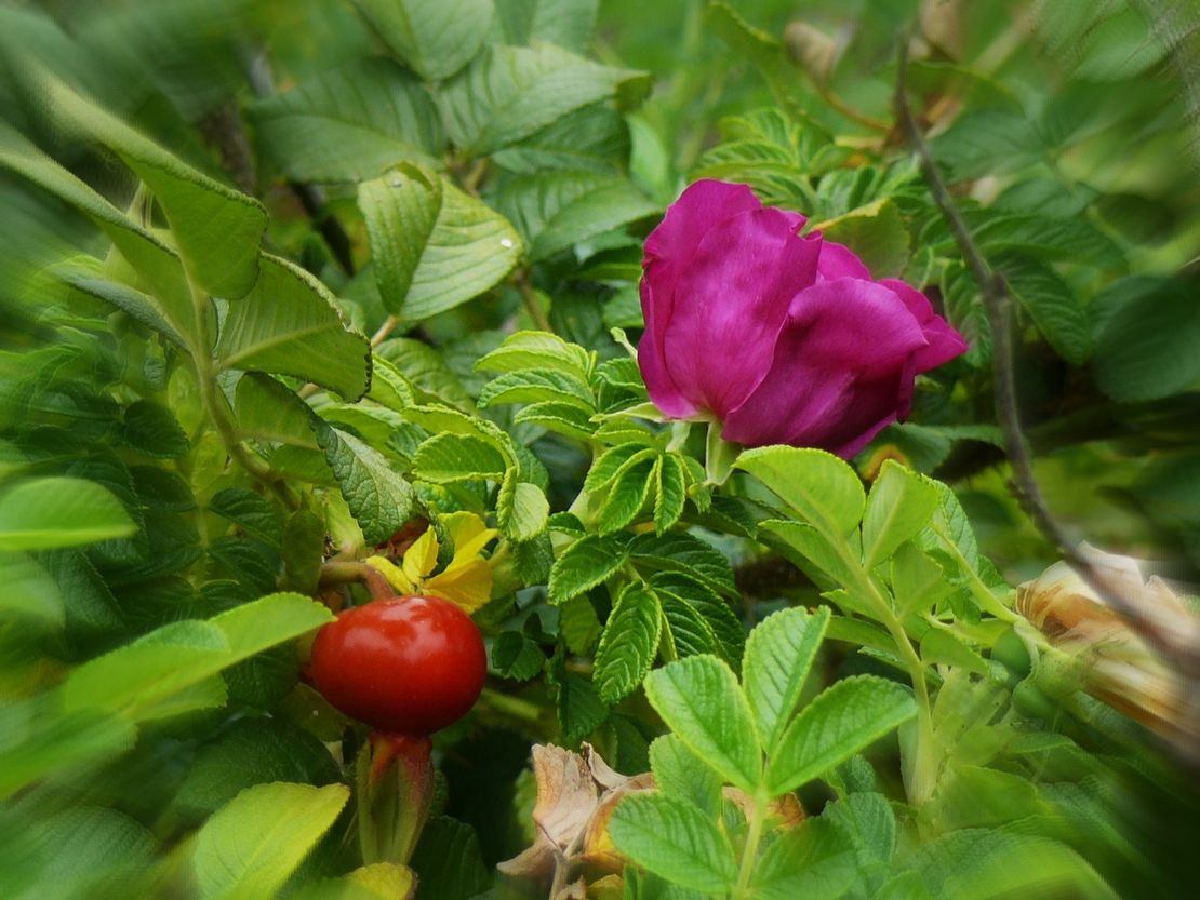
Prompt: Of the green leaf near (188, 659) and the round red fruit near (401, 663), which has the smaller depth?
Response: I'd say the green leaf.

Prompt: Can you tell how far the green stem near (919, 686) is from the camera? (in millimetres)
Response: I'd estimate 250 millimetres.

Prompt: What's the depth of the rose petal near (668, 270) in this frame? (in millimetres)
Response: It's about 298 millimetres away.

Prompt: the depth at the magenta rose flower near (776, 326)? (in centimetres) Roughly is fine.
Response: 29 centimetres, roughly.

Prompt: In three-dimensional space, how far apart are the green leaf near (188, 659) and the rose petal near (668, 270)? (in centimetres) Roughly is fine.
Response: Close to 12 centimetres.

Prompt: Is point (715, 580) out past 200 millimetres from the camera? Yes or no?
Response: Yes.

